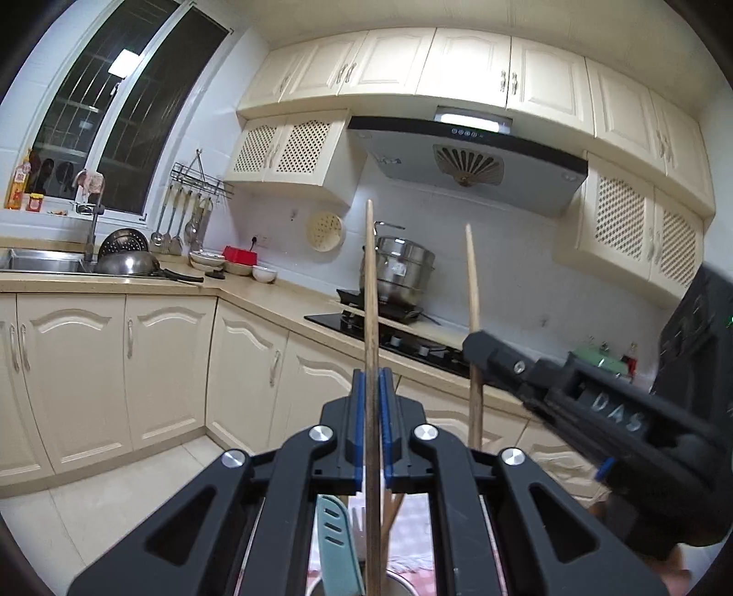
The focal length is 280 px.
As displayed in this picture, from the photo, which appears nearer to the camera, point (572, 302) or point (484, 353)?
point (484, 353)

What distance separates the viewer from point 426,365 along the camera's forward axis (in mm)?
837

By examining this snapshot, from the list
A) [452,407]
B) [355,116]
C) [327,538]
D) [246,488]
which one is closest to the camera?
[246,488]

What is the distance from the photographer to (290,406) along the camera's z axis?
953 mm

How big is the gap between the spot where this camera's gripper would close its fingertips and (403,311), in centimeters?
87.9

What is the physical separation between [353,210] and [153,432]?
1.498 m

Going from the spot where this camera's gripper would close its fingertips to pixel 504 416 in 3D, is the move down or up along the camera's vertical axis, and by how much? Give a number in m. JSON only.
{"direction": "down", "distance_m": 0.274}

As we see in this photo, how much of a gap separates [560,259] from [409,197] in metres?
0.812

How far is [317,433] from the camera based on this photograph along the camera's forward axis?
79 mm

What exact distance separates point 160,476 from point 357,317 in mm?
1108

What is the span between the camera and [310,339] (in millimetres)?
913

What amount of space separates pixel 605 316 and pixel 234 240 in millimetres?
2245

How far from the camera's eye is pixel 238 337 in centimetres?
103.3

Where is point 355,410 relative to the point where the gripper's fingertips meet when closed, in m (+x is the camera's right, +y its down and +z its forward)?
(-0.005, 0.001, -0.038)

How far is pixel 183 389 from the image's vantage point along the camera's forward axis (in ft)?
3.295

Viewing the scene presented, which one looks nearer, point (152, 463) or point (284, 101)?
point (152, 463)

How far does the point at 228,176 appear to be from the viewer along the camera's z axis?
143.4 cm

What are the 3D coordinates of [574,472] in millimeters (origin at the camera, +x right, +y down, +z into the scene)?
(654, 529, 603)

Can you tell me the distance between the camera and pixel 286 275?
1649 mm

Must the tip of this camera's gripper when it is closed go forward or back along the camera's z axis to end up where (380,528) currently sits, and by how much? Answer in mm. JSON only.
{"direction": "back", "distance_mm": 39}

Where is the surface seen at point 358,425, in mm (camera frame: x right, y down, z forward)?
(-4, 38, 86)

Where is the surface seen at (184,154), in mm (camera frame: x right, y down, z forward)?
(-1019, -840, 1142)

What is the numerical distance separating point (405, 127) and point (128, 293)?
1117 millimetres

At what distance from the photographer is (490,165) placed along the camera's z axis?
3.086 ft

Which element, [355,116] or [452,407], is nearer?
[452,407]

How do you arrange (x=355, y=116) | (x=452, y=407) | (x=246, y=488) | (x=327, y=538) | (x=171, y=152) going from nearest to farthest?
(x=246, y=488) < (x=327, y=538) < (x=452, y=407) < (x=355, y=116) < (x=171, y=152)

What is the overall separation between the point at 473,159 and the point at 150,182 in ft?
5.290
